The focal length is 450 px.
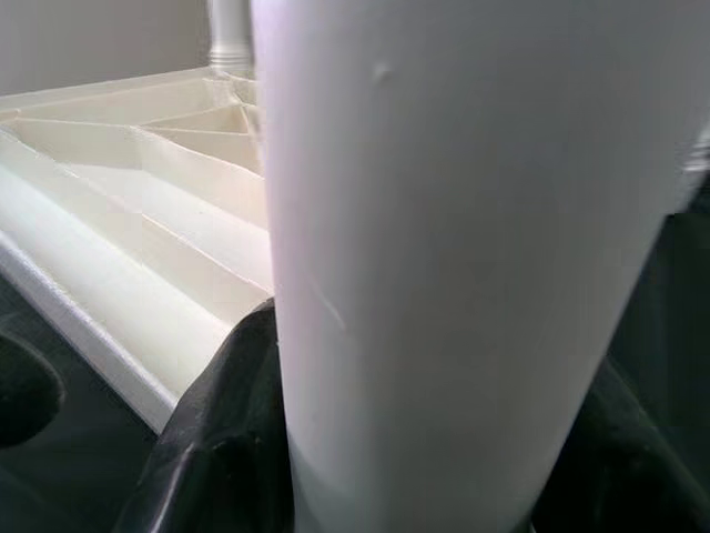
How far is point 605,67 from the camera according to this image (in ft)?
0.14

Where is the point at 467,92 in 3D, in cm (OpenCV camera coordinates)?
(1.1, -1.7, 4.5)

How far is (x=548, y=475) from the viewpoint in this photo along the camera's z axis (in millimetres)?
59

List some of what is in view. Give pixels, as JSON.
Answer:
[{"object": "leg", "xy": [444, 254]}]

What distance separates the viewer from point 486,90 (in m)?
0.04

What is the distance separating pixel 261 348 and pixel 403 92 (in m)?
0.04

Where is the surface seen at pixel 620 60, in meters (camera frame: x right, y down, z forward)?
(0.026, -0.020, 0.044)

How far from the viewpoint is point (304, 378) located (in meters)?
0.06

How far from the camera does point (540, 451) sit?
0.06 meters

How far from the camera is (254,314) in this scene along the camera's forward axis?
0.07 metres

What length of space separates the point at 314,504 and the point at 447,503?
1.8 cm

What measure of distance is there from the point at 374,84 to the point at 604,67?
0.89 inches

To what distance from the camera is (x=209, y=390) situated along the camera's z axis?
0.198 ft

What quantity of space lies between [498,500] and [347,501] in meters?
0.02

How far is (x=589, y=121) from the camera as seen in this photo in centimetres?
4.6
